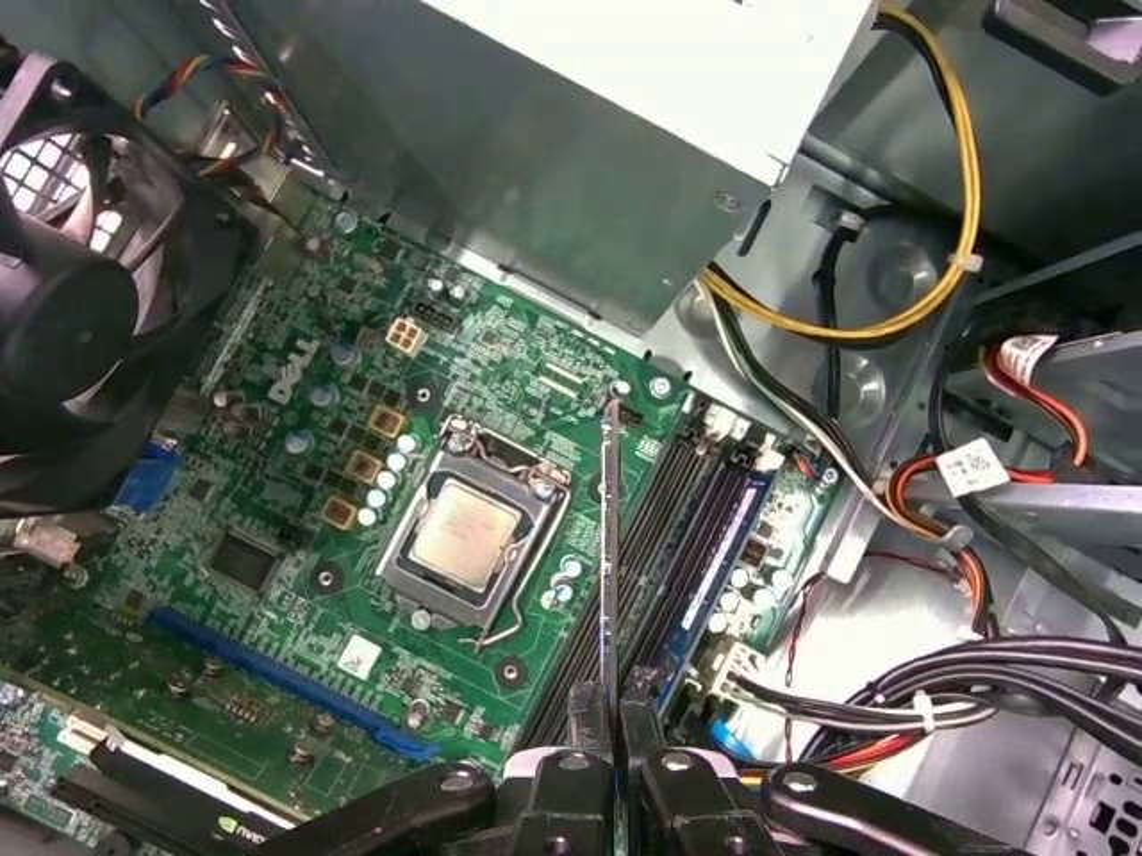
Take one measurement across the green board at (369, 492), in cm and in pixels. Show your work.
Real size ≈ 17.9 cm
Endpoints: (219, 774), (483, 280)
Apparent size = √((483 − 219)² + (774 − 280)²) = 560 px
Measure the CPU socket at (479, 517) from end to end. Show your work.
Real size ≈ 6.8 cm
Endpoints: (431, 614), (515, 446)
Apparent size = √((515 − 431)² + (614 − 446)²) = 188 px
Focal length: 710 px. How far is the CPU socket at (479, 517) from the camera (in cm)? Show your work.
Distance = focal length × real size / apparent size = 710 × 6.8 / 188 = 25.7 cm
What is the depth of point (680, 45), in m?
0.127
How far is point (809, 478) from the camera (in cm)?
27.0
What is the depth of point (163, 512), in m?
0.255
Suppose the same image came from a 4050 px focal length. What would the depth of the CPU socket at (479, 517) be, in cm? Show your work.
Distance = focal length × real size / apparent size = 4050 × 6.8 / 188 = 146.5 cm
